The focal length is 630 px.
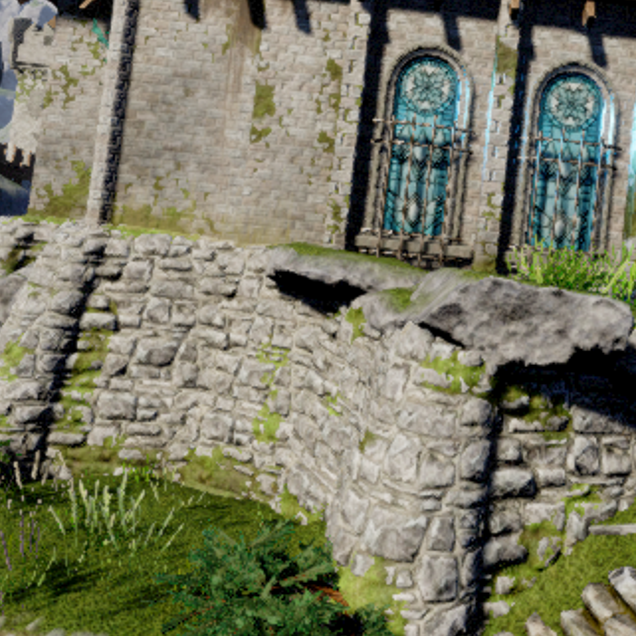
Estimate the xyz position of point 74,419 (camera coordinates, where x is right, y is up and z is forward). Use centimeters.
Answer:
(-428, -171, 1270)

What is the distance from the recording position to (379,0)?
12.2 meters

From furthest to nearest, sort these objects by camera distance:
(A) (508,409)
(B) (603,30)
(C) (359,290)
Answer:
(B) (603,30), (C) (359,290), (A) (508,409)

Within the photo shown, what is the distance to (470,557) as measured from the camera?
23.9 ft

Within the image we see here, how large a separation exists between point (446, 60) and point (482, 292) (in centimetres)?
700

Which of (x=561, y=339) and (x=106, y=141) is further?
(x=106, y=141)

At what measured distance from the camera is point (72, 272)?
41.7 ft

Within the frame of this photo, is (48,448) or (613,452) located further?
(48,448)

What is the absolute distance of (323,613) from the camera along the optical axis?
6777 mm

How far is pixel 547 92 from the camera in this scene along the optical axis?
12.0m

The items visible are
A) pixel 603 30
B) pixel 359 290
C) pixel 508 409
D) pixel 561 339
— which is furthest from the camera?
pixel 603 30

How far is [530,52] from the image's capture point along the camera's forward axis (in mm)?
11915

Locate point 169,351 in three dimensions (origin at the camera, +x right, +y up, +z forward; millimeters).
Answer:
(-2693, -543, 12726)

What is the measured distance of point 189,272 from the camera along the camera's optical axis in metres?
12.8

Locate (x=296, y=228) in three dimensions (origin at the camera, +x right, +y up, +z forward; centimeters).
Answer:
(-39, 185, 1295)

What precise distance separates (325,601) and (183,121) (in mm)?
9653

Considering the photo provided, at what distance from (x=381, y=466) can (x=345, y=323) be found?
3440mm

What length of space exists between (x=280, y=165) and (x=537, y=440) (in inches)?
303

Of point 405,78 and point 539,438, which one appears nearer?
point 539,438

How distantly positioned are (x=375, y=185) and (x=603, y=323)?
6.59 m

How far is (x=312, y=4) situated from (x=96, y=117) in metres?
6.76

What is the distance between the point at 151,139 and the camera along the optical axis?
43.2 ft

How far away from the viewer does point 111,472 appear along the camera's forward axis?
41.4 feet
